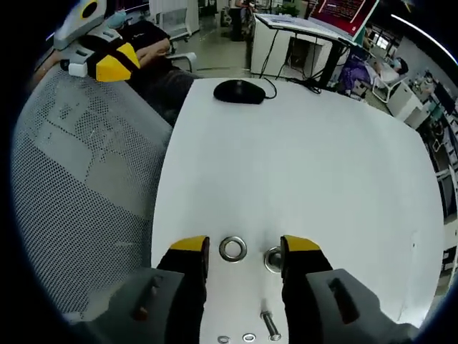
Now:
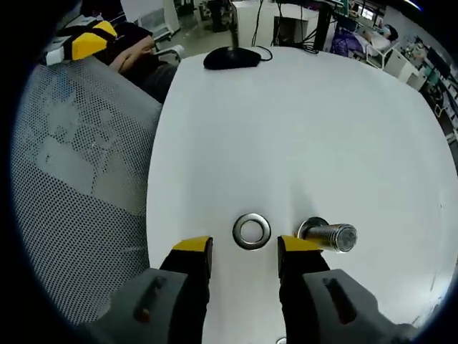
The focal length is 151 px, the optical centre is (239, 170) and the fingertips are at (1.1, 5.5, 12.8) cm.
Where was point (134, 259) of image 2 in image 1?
[125, 253]
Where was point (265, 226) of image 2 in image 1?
[243, 246]
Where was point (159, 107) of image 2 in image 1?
[170, 130]
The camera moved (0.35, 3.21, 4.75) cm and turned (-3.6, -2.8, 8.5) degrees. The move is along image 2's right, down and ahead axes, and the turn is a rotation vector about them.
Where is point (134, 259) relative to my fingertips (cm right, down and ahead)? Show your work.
Same point in image 1: (125, 253)
Lens distortion: too large to triangulate
Depth by eye ≈ 14.2 cm
Right of the camera ≈ -14.4 cm
Down from the camera ≈ 12.2 cm
From the fingertips = (right, down, depth) − fingertips = (-14.4, 12.2, 14.2) − (1.1, 5.5, 12.8) = (-15.5, 6.7, 1.4) cm
If I closed now, would that point be between the fingertips? no
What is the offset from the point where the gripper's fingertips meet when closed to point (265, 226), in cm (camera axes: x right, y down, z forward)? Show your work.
Same point in image 1: (243, 246)
Lens distortion: small
Corrected for the turn = (243, 246) rotated by (3.6, 2.8, -8.5) degrees = (260, 233)
Parallax in y = 233 − 226 = 7 px, too small to triangulate
Depth by eye ≈ 13.9 cm
Right of the camera ≈ 2.6 cm
Down from the camera ≈ 5.4 cm
From the fingertips = (right, down, depth) − fingertips = (2.6, 5.4, 13.9) − (1.1, 5.5, 12.8) = (1.5, -0.1, 1.1) cm
If I closed now, would that point be between the fingertips? maybe
